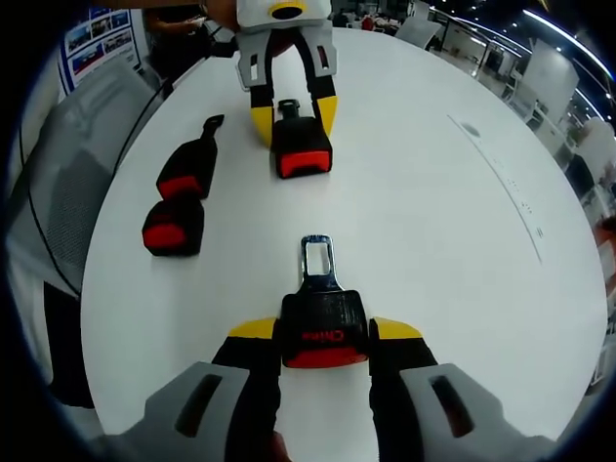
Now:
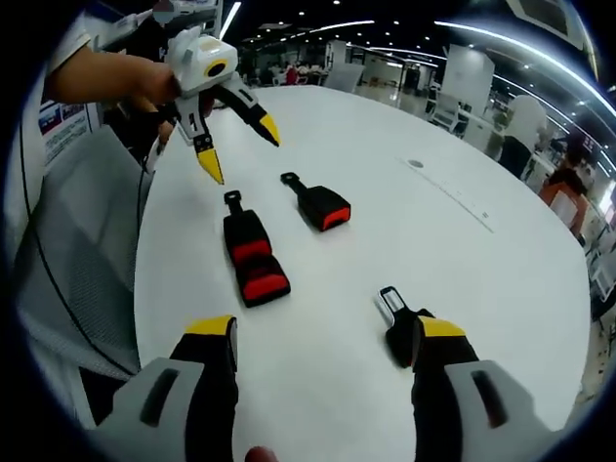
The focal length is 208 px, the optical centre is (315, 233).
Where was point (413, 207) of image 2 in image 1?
[447, 179]
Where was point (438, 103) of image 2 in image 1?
[516, 91]
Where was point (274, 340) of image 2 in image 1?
[163, 303]
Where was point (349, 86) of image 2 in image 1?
[423, 42]
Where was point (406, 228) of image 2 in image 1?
[423, 205]
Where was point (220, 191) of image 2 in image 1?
[208, 116]
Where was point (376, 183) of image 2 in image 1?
[406, 132]
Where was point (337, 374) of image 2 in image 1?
hidden
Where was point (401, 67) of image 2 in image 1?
[485, 46]
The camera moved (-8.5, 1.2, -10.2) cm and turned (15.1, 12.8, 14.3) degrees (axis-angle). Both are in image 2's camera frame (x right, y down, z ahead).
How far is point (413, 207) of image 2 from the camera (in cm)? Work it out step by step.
Same point in image 1: (447, 179)
Lens distortion: too large to triangulate
Depth by eye ≈ 34.5 cm
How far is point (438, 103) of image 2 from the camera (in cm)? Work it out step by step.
Same point in image 1: (516, 91)
Lens distortion: too large to triangulate
Depth by eye ≈ 249.3 cm
